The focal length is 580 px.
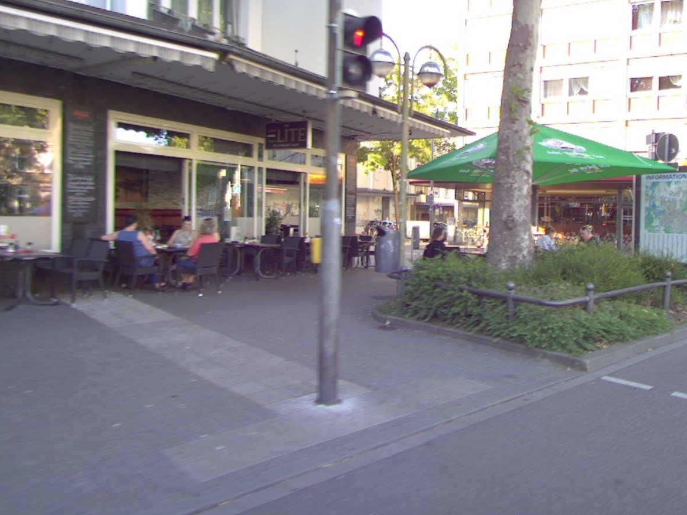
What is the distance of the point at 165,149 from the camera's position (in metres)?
11.4

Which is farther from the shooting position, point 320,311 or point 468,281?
point 320,311

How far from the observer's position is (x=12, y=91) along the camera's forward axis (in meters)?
9.13

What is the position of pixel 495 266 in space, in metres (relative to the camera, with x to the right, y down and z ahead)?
(2.25, 0.14, 8.43)

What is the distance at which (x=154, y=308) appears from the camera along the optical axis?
852 centimetres

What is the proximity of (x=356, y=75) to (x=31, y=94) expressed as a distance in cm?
708

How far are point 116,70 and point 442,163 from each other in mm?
5747

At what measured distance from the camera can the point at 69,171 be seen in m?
9.85

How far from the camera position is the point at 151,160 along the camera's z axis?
1159cm

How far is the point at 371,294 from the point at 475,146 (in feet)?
11.1

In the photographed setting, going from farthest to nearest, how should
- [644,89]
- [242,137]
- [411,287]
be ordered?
[644,89] > [242,137] > [411,287]

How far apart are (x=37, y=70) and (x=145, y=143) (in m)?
2.13

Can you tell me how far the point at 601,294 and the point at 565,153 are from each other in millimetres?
3773

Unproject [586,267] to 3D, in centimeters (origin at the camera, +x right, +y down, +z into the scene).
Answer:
(326, 14, 755)

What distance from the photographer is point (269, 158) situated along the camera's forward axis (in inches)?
549

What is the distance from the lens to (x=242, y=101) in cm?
1190

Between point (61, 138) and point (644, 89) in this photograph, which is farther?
point (644, 89)

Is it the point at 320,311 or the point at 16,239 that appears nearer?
the point at 320,311

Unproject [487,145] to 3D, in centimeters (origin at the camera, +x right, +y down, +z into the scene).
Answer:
(259, -192, 1011)

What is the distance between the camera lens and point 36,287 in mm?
9499

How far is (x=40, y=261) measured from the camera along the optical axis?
9.60 metres

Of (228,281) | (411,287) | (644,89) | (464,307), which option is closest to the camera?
(464,307)

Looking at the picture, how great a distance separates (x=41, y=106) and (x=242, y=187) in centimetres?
3144
